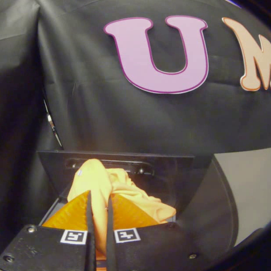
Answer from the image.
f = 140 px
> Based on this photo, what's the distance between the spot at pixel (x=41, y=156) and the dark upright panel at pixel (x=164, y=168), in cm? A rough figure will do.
~29 centimetres
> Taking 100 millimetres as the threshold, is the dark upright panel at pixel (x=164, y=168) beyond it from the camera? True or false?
true
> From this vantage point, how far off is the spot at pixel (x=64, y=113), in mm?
About 421 millimetres.
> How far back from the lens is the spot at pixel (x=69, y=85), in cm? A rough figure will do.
Depth: 40 centimetres.
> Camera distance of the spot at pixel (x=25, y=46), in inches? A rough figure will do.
9 inches from the camera.
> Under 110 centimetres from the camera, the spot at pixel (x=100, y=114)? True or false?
true
